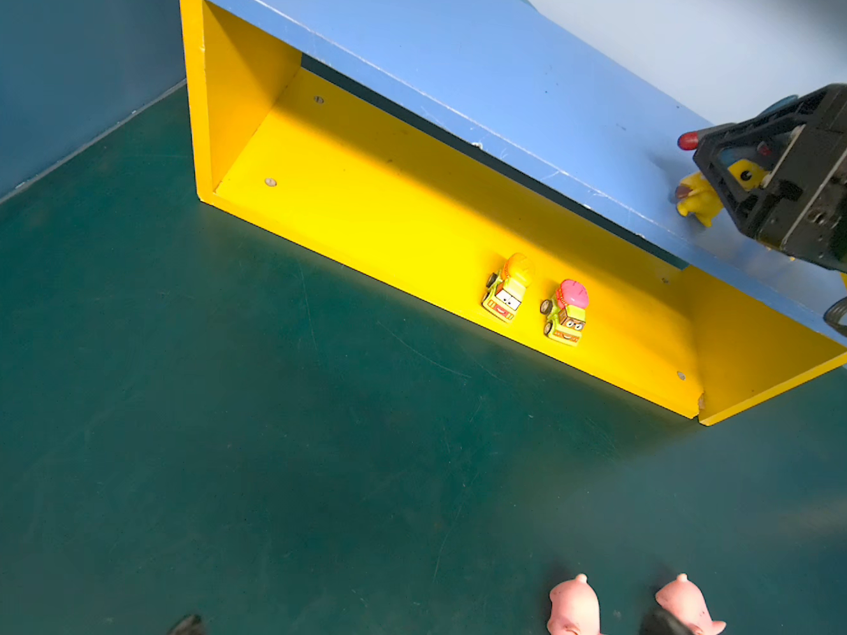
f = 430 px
The gripper lines up with the pink-topped car at column 567, row 313 by moving to the right.
to line up with the gripper, the orange-topped car at column 508, row 288 should go in the frame to the left.
